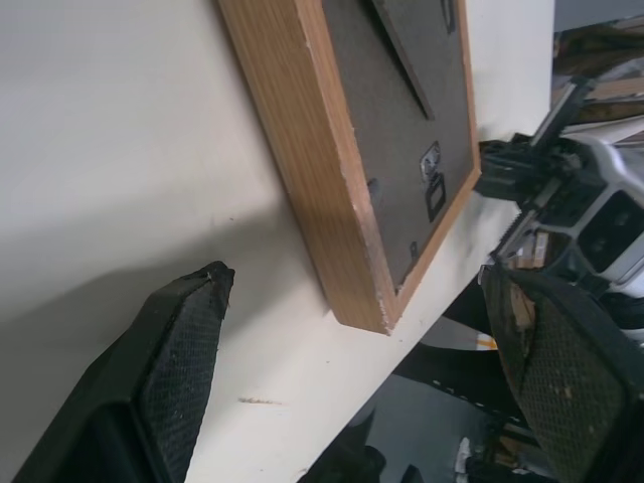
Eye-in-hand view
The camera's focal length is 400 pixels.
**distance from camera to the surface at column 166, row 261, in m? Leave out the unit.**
0.092

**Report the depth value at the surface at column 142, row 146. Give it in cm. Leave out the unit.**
8.5

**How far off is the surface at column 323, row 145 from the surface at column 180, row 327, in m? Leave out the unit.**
0.056

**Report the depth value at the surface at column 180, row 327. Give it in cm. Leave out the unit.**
7.3

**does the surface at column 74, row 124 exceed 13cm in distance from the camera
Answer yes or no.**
no

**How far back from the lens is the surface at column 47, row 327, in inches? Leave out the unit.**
2.9

